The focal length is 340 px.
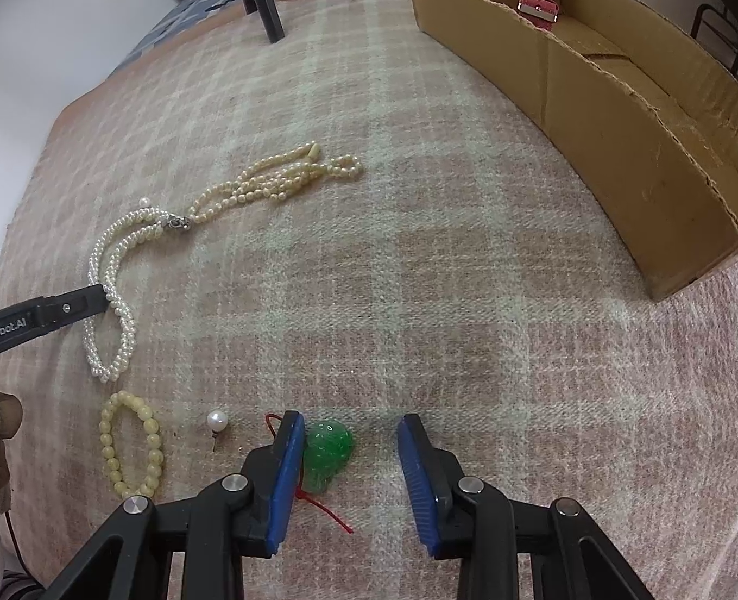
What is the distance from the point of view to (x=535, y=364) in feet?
0.366

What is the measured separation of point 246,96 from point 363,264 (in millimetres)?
173

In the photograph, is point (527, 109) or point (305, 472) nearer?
point (305, 472)

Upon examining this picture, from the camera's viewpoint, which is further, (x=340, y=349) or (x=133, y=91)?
(x=133, y=91)

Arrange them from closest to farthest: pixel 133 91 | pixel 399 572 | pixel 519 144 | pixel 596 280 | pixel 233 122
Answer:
1. pixel 399 572
2. pixel 596 280
3. pixel 519 144
4. pixel 233 122
5. pixel 133 91

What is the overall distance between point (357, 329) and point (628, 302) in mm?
117

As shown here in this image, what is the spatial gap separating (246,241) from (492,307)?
114 millimetres

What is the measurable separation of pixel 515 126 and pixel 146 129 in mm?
292

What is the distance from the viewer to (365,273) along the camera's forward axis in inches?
5.33

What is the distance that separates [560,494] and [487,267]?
0.304ft

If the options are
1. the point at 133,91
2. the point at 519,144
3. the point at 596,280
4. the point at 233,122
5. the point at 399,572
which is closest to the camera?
the point at 399,572

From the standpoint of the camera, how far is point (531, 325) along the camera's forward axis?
4.58 inches

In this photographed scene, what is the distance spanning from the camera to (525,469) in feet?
0.328

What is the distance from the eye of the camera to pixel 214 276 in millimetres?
150

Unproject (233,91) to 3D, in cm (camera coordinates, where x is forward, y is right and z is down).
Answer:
(20.9, -10.0, -16.6)

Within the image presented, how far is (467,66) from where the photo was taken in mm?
169

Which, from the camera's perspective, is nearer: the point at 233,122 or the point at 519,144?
the point at 519,144

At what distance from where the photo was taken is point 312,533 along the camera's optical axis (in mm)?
106

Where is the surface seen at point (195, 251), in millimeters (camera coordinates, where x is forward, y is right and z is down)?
(158, -90, -27)

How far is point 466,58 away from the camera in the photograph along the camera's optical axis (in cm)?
16.7

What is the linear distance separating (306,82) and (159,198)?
4.94 inches

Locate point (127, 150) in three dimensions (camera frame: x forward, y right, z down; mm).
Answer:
(223, -214, -144)

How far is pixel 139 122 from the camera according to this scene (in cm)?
23.8
